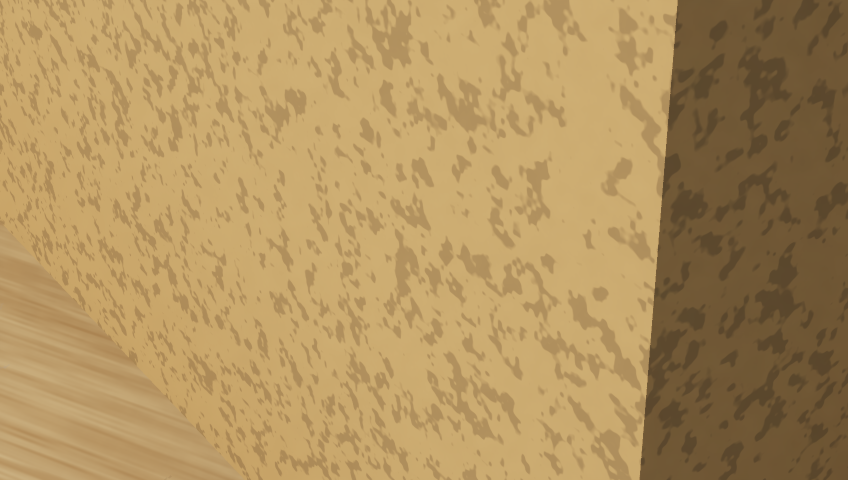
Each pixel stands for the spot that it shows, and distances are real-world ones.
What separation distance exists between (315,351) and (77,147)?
90mm

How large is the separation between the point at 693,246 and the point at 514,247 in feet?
0.10

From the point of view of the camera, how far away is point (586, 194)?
19.4 cm

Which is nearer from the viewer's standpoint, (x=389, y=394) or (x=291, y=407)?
(x=389, y=394)

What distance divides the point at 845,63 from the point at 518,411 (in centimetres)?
6.7

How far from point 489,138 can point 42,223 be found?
195mm

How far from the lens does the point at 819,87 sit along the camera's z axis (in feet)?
0.63

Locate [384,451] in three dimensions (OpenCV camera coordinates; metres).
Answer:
(-0.006, 0.035, 0.267)

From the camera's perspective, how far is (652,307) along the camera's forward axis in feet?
0.63

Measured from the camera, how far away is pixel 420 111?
0.717ft

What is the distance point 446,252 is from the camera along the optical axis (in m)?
0.23

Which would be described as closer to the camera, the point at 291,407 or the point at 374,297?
the point at 374,297

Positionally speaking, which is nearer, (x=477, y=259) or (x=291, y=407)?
(x=477, y=259)

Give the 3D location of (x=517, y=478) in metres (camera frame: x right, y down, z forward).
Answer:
(0.013, 0.034, 0.233)

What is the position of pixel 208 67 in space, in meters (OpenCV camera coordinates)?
(-0.036, -0.029, 0.270)

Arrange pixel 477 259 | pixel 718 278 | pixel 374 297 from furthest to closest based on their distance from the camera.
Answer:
1. pixel 374 297
2. pixel 477 259
3. pixel 718 278

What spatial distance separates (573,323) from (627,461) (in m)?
0.02

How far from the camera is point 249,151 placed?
0.880 ft

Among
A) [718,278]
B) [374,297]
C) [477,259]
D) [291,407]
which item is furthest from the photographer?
[291,407]

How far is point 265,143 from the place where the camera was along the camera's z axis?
262 mm

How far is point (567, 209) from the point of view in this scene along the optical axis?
198 mm

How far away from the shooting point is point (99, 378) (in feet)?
1.16

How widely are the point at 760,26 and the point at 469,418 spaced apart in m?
0.08
